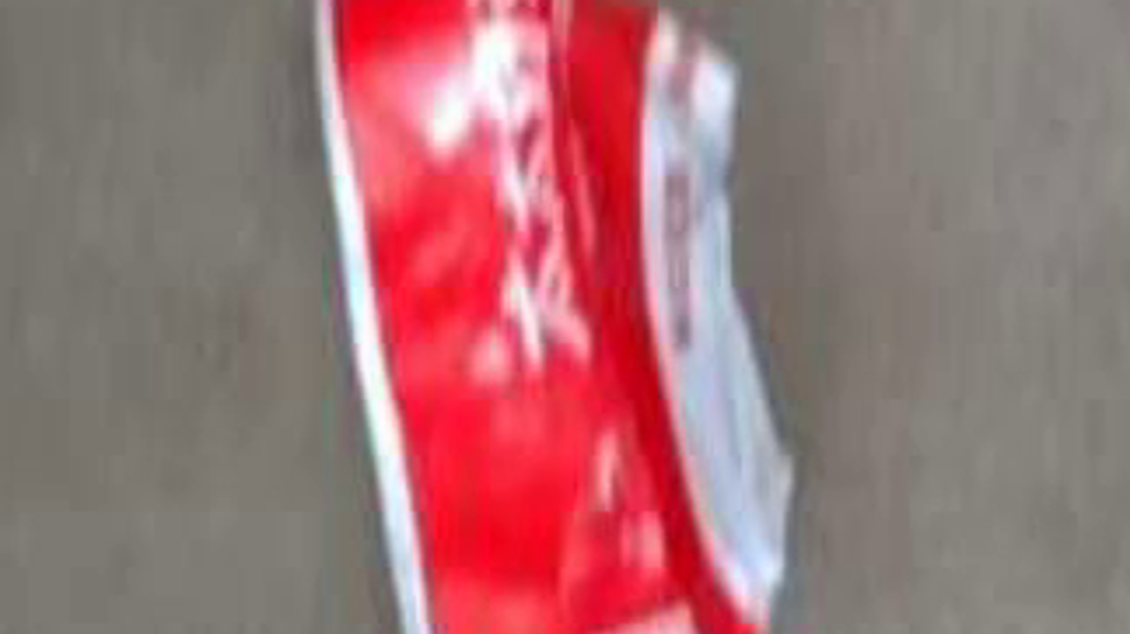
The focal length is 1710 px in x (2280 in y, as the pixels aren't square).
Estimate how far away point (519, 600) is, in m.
0.427
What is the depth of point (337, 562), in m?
0.444
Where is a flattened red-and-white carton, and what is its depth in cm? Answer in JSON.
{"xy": [551, 376], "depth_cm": 42.9}
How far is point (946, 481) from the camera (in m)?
0.464
